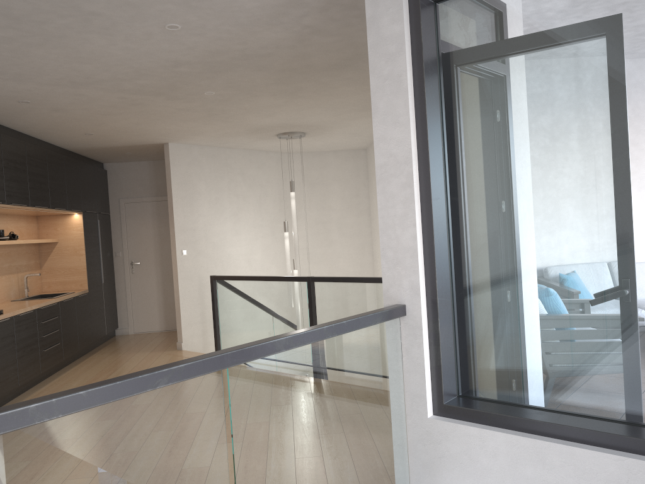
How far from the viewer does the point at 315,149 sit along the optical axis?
8.71 metres

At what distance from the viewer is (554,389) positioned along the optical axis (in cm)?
227

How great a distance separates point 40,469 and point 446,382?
1.68 meters

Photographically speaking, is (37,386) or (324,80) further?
(37,386)

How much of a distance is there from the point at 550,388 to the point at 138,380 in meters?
1.63

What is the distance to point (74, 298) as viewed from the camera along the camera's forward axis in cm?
703

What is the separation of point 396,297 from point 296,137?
5.05 m

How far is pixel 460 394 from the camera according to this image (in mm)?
2544

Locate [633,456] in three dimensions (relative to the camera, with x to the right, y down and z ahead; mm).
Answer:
(1088, 749, 1952)

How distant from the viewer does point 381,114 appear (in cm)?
253

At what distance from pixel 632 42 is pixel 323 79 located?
9.55 feet

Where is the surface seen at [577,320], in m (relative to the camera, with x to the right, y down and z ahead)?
(1.00, 0.31, 2.19)

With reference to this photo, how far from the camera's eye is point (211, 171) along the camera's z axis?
7.73m

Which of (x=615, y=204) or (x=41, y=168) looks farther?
(x=41, y=168)

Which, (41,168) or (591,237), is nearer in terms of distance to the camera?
(591,237)

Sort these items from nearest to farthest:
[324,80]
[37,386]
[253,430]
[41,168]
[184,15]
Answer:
[253,430], [184,15], [324,80], [37,386], [41,168]

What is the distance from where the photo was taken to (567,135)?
2.18 metres

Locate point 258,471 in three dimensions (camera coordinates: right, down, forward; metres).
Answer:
(-0.21, 0.76, 1.85)

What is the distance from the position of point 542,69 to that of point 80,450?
6.83 ft

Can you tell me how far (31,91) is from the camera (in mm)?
4445

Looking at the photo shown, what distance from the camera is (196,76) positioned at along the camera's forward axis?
432 cm

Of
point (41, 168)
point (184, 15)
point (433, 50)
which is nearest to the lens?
point (433, 50)

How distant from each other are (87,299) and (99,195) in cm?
167
